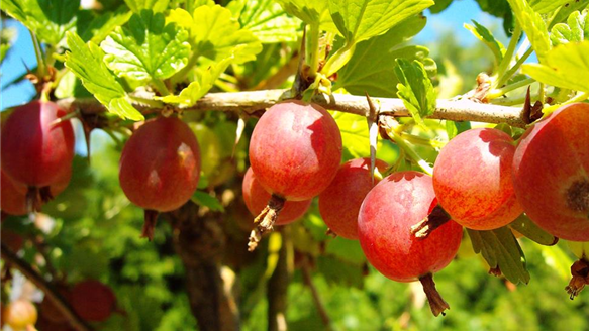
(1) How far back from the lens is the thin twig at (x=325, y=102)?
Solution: 213 millimeters
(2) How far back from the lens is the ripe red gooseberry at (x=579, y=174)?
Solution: 171 millimeters
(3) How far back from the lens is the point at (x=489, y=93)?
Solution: 204 millimeters
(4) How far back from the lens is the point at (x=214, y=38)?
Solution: 220 millimeters
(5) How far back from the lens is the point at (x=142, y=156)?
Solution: 218 millimeters
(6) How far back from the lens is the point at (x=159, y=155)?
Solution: 218 millimeters
